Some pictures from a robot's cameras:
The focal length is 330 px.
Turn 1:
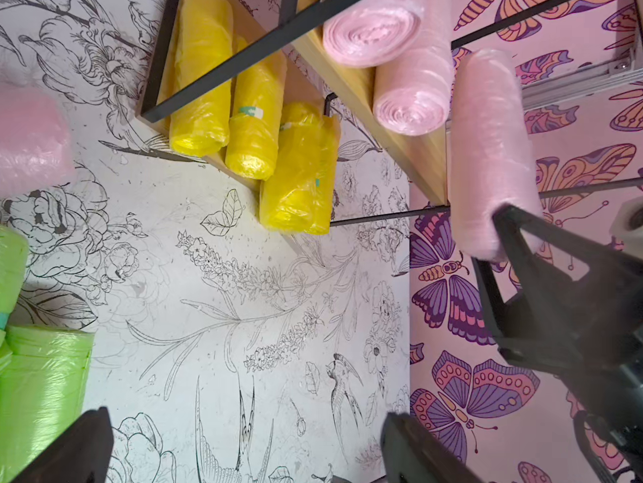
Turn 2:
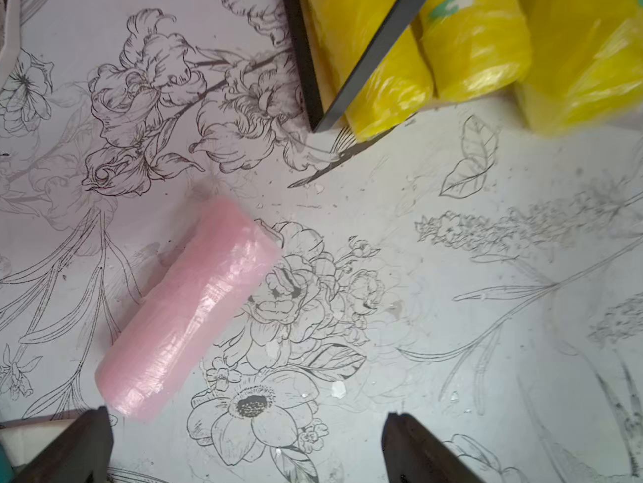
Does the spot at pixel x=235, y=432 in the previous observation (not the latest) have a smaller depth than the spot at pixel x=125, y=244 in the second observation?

No.

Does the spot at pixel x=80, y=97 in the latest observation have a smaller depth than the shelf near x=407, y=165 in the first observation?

Yes.

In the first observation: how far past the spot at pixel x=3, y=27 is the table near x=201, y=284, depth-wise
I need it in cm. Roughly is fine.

Roughly 13 cm.

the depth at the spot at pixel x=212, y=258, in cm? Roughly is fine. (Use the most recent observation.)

Roughly 20 cm.

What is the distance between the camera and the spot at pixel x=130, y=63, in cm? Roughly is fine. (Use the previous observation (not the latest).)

Roughly 27 cm.

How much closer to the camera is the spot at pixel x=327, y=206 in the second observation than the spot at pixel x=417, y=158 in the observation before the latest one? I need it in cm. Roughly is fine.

7 cm.

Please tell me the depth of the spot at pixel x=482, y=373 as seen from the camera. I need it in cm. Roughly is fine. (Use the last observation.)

Roughly 29 cm.

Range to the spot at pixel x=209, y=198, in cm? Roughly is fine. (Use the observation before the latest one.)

Roughly 34 cm.

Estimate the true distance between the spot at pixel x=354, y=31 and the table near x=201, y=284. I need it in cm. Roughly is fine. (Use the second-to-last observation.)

Roughly 24 cm.

